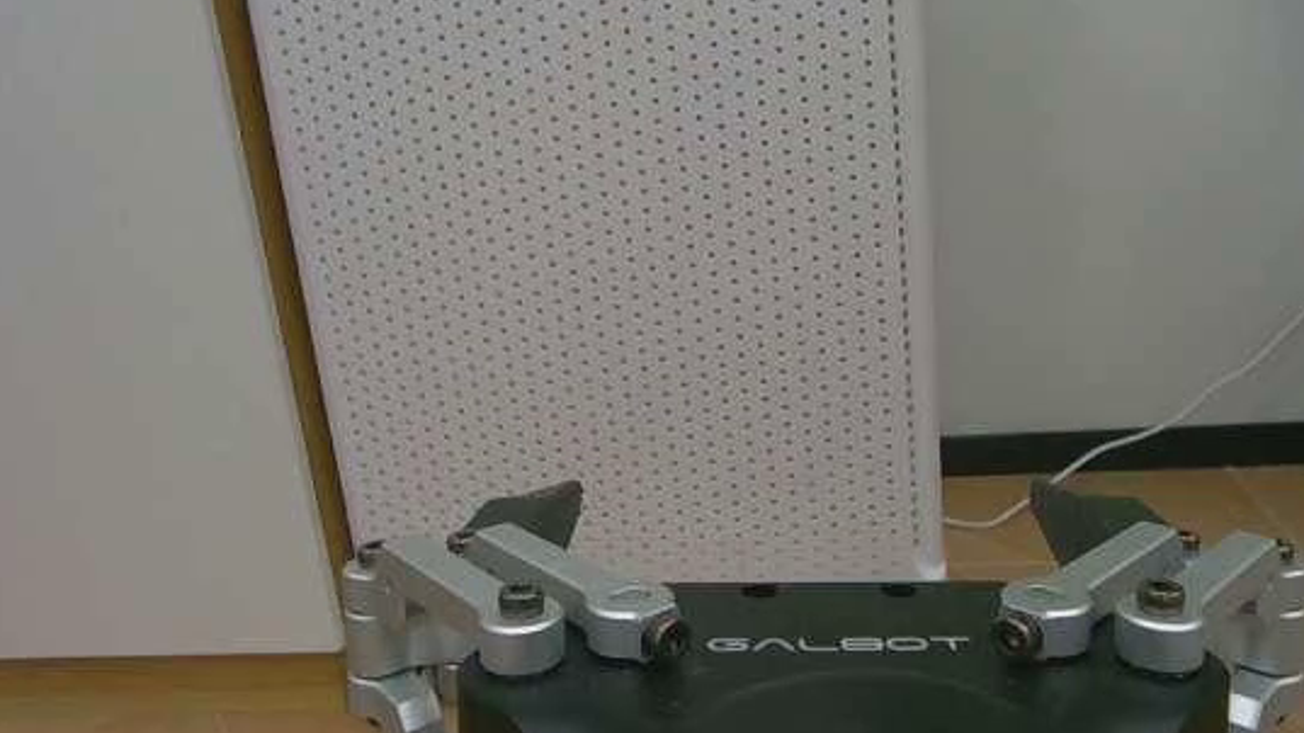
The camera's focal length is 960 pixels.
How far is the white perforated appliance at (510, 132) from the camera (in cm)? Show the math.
Actual size ≈ 53.5 cm
Endpoints: (276, 143), (922, 114)
Apparent size = sqrt((922 - 276)^2 + (143 - 114)^2) = 647 px
Depth = focal length * actual size / apparent size = 960 * 53.5 / 647 = 79.4 cm
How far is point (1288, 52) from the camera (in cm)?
116.1
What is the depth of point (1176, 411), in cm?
129.1
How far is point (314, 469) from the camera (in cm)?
86.7
